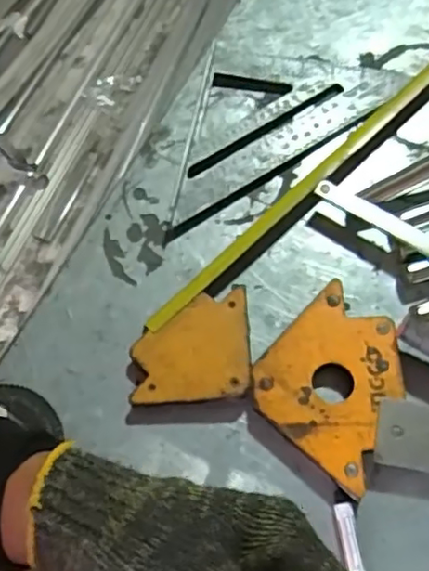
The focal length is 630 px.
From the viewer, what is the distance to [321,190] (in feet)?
1.581

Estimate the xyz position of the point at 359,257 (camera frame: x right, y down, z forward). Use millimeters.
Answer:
(111, -21, 478)

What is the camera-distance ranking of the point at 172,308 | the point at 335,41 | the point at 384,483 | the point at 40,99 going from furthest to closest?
1. the point at 40,99
2. the point at 335,41
3. the point at 172,308
4. the point at 384,483

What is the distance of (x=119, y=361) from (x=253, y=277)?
0.120m

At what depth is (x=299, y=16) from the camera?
57.4 centimetres

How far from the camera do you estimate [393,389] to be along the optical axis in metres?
0.424

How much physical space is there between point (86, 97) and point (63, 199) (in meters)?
0.270

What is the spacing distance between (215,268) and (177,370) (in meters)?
0.084

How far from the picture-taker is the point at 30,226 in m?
1.463

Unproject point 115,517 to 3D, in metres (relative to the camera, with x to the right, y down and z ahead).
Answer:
(-0.040, 0.093, 0.246)

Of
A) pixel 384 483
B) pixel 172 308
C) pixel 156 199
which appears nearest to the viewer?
pixel 384 483

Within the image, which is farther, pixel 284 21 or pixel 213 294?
pixel 284 21

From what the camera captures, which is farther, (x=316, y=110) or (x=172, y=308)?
(x=316, y=110)

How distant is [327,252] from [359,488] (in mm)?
178

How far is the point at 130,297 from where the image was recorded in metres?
0.479

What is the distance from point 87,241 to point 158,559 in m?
0.312

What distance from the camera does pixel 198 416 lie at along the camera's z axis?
1.443 feet

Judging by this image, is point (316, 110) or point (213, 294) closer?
point (213, 294)

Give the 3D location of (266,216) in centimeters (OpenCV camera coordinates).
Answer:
(4.1, -5.3, 48.8)

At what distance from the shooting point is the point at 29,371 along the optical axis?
461 mm

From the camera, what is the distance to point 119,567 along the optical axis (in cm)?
22.9

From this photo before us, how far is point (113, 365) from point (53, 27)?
1463mm

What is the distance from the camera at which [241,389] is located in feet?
1.410
